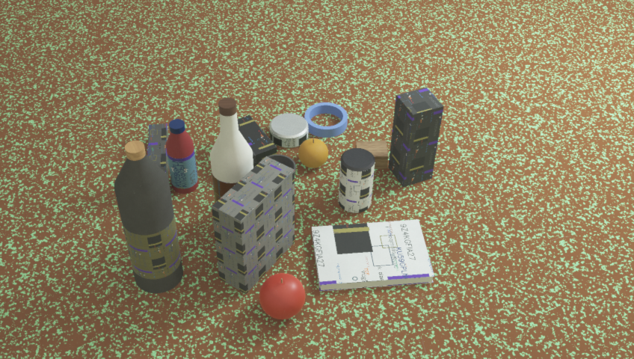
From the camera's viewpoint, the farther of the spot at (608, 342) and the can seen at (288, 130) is the can seen at (288, 130).
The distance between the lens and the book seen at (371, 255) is 1.43 m.
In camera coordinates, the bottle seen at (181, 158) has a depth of 1.50 m.
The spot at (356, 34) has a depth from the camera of 2.01 m.
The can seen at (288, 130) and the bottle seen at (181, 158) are 0.27 m apart.
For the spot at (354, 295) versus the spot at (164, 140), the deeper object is the spot at (164, 140).
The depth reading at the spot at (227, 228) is 1.29 m.
